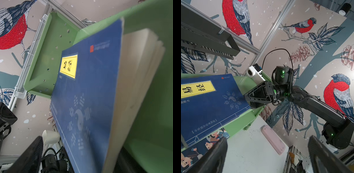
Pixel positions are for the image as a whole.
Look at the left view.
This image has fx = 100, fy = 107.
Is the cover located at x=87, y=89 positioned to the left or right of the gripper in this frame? Right
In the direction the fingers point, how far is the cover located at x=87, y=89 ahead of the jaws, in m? ~0.03 m
